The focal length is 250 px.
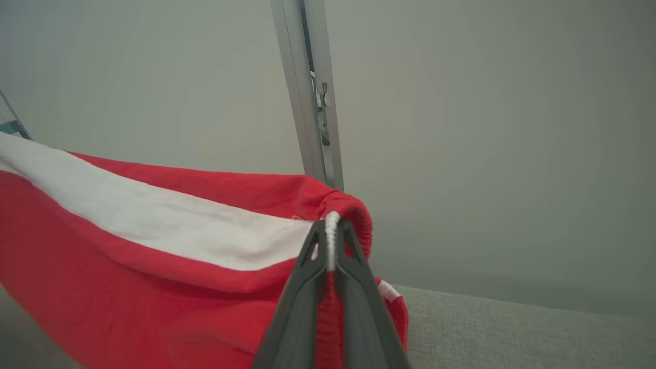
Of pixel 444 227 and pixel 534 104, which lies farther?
pixel 444 227

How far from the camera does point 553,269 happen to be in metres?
0.381

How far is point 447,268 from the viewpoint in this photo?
461 mm

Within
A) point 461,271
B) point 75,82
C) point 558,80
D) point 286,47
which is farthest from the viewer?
point 75,82

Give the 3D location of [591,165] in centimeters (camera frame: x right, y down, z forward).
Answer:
(32.8, -2.2, 29.8)

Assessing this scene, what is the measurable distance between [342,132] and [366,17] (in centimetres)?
16.1

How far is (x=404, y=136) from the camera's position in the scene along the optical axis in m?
0.373

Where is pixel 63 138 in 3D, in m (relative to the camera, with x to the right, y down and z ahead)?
(-0.764, -0.130, 0.699)

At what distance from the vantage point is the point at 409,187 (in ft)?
1.343

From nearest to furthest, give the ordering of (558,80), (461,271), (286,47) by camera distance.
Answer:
1. (558,80)
2. (286,47)
3. (461,271)

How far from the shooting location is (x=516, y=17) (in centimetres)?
26.2

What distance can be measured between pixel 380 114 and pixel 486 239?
0.864 feet

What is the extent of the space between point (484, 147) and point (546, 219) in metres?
0.142

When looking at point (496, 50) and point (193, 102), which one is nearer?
point (496, 50)

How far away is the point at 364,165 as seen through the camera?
422 mm

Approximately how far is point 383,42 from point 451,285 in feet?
1.432

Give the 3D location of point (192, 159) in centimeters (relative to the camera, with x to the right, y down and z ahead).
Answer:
(-29.5, -5.2, 55.3)

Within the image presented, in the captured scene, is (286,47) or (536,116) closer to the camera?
(536,116)

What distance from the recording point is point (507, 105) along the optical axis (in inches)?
12.00

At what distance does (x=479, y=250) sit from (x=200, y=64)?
56.8 centimetres

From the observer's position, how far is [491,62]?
0.291 meters

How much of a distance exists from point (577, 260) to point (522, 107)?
25.4cm

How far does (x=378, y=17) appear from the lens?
1.022ft
